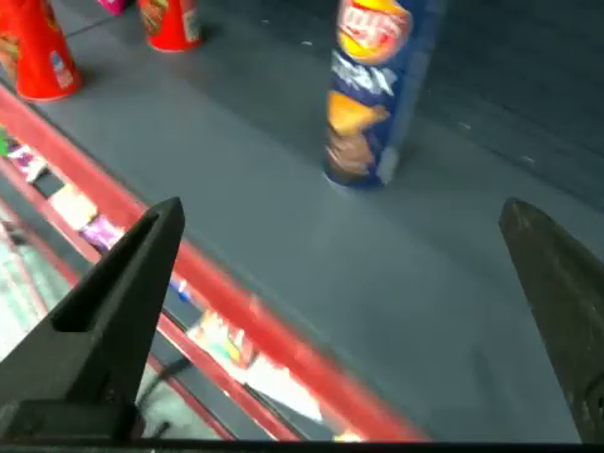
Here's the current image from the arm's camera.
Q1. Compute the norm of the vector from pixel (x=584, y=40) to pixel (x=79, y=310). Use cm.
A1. approximately 39.2 cm

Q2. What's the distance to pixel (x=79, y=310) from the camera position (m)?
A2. approximately 0.086 m

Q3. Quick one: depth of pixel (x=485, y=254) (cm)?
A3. approximately 36.3 cm

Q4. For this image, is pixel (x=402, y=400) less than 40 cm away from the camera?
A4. yes

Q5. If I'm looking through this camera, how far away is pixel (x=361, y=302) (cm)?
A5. approximately 32.6 cm

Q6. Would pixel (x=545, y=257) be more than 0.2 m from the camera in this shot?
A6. no

